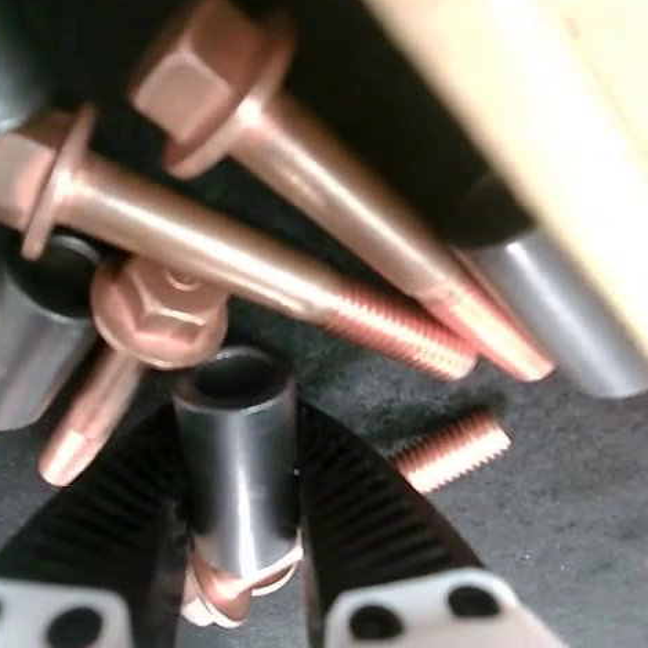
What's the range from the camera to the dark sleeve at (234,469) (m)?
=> Relative to the camera, the dark sleeve at (234,469) sits at a depth of 0.099 meters.
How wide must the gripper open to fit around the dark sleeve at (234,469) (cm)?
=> The dark sleeve at (234,469) measures 1.9 centimeters across.
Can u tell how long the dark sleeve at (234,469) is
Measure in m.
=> At full length, the dark sleeve at (234,469) measures close to 0.041 meters.
